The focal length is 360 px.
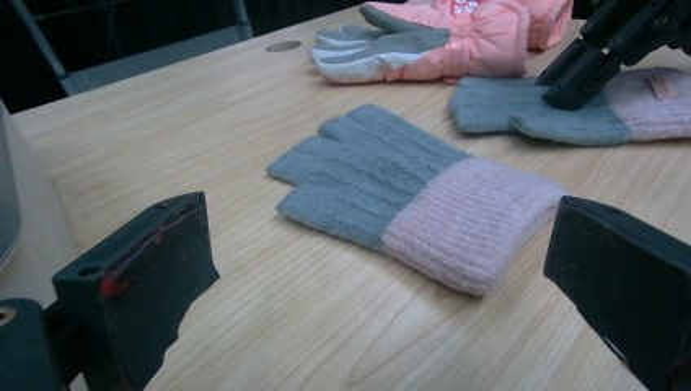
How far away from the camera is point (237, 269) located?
17.3cm

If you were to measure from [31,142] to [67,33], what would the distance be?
50.67 inches

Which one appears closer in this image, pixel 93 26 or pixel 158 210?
pixel 158 210

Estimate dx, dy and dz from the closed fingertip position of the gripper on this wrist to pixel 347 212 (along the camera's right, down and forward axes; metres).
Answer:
(-0.008, 0.001, 0.069)

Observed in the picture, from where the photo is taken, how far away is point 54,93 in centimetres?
131.0

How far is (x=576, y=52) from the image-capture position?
9.35 inches

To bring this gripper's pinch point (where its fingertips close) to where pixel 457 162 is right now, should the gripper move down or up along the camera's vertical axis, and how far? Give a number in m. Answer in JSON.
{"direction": "up", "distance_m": 0.027}

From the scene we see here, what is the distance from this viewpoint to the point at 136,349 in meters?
0.065

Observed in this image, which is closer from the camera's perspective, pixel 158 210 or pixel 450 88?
pixel 158 210

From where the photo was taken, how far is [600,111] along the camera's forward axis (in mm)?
232

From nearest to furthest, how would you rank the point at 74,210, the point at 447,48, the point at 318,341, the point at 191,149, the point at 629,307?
the point at 629,307 < the point at 318,341 < the point at 74,210 < the point at 191,149 < the point at 447,48

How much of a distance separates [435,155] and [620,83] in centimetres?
15.8

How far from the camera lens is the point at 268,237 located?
0.188m

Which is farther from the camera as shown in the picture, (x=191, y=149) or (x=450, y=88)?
(x=450, y=88)

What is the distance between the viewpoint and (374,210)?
0.590 feet

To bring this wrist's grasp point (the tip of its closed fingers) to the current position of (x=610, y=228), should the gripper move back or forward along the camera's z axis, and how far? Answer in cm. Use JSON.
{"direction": "back", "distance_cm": 4.5}

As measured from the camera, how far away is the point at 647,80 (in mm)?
245

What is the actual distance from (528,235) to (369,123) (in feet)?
0.431

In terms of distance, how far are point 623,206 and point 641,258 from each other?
0.143 metres

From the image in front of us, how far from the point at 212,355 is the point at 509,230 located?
0.428 feet

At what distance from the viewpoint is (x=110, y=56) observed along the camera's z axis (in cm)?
136.2

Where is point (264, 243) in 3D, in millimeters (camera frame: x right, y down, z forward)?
(-42, 25, 185)

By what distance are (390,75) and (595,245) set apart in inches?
10.86

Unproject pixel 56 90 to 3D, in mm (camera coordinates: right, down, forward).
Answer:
(-1079, -394, 1308)

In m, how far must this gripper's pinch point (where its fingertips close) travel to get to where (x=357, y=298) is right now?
0.053

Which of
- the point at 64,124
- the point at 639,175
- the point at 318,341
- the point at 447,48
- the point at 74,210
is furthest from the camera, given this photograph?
the point at 64,124

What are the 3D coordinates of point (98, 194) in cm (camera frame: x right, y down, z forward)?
(-16.9, -0.1, 24.0)
